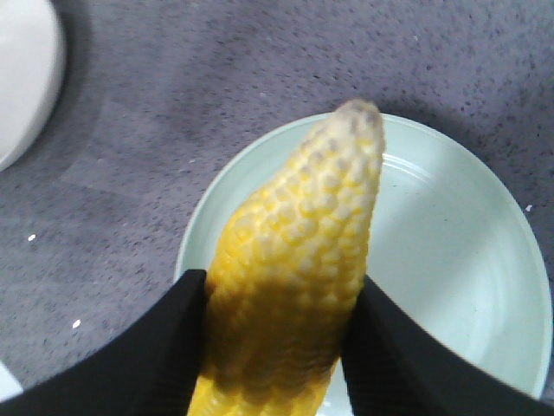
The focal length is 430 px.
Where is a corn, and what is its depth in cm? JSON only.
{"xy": [287, 270], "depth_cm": 9.2}
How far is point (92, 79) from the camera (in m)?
0.369
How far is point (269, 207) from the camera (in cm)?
9.5
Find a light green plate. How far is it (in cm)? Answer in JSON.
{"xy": [454, 255], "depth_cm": 20.9}
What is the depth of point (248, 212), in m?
0.100
